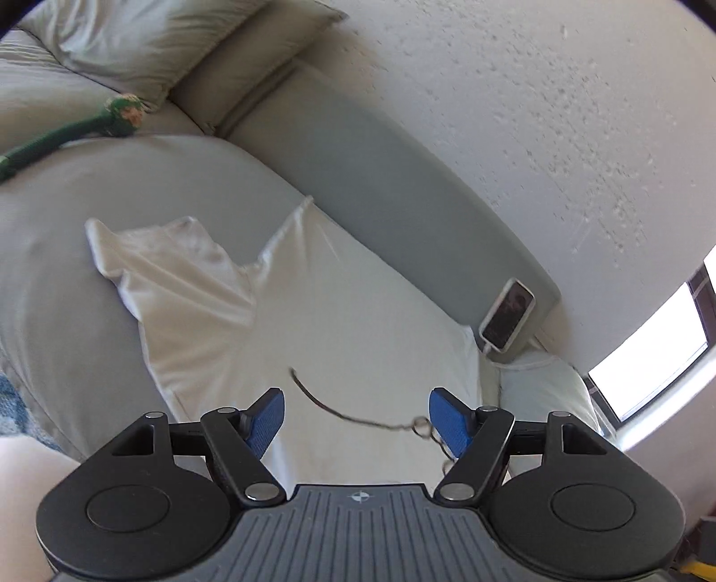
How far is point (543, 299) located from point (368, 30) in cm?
81.7

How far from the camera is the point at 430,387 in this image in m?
0.435

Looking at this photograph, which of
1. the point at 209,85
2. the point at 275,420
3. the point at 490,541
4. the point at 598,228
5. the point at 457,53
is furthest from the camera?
the point at 598,228

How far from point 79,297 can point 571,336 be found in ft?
3.443

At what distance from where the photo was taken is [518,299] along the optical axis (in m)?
0.689

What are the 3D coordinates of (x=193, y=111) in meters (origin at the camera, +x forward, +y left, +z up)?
(0.560, 0.369, 0.443)

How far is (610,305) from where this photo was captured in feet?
2.501

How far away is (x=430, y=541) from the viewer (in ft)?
0.150

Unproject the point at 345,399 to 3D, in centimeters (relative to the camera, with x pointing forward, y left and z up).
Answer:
(29.8, 1.5, -7.9)

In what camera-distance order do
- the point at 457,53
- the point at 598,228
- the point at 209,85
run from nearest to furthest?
the point at 209,85, the point at 457,53, the point at 598,228

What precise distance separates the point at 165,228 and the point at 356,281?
0.979 feet

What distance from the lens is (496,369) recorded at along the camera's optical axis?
0.679 metres

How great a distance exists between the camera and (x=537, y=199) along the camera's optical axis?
0.716 meters

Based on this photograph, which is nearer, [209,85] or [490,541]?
[490,541]

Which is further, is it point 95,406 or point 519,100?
point 519,100

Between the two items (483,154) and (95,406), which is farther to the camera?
(483,154)

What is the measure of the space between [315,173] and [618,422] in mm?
1409

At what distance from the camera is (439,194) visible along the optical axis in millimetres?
670

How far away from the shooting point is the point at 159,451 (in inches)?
2.59

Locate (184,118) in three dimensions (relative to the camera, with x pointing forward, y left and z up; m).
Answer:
(0.543, 0.377, 0.415)

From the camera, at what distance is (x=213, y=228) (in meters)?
0.351

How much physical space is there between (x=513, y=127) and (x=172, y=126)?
0.763 m

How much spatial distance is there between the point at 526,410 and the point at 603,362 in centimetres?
53.1
